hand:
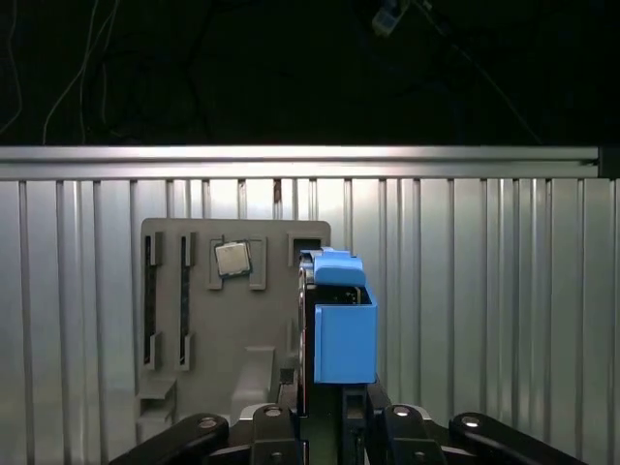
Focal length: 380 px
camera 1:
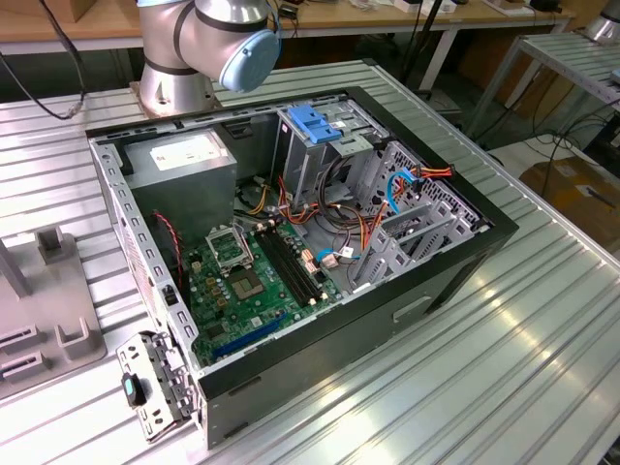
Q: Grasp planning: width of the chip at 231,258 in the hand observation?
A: ~3.6 cm
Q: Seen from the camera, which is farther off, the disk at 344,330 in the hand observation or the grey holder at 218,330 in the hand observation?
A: the grey holder
